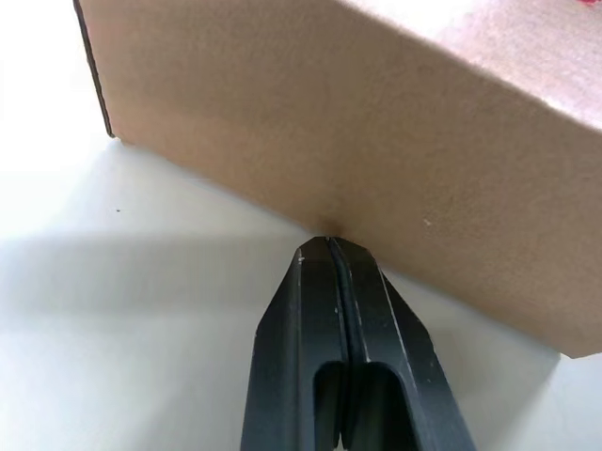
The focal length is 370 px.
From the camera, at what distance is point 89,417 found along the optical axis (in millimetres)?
78

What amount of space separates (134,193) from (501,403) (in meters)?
0.116

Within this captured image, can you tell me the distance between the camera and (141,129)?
0.094 meters

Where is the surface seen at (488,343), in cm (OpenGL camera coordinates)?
(5.4, -3.4, -10.6)

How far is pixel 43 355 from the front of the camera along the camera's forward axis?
0.271 feet

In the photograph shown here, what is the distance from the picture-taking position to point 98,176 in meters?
0.101

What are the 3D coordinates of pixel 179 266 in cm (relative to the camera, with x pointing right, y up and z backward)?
(-3.1, -1.0, -9.4)

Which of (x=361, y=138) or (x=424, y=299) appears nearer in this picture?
(x=361, y=138)

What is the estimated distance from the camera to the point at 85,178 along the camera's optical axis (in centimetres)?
10.0

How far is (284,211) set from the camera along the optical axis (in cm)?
9.8

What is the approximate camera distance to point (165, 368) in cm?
8.5

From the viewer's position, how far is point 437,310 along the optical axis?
10.1 centimetres

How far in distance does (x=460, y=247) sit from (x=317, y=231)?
0.113 feet

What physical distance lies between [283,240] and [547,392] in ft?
0.286

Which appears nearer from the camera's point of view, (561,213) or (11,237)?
(561,213)

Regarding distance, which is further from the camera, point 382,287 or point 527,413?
point 527,413

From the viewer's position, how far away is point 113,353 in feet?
0.278

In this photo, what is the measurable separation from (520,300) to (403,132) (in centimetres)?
5.7

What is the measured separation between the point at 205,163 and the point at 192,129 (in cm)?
1.2

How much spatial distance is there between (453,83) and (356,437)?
0.060 metres

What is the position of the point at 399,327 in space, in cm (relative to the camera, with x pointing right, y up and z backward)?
(1.7, -1.7, -6.3)
